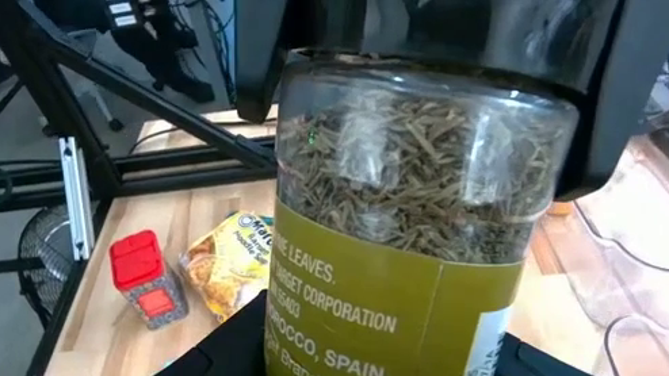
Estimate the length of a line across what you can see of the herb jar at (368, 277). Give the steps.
Actual span ≈ 3.6 cm
Endpoints: (271, 268), (515, 292)
Apparent span = √((515 - 271)² + (292 - 268)²) = 245 px
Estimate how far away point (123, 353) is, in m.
0.45
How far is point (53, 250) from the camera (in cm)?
112.3
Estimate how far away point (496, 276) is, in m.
0.06
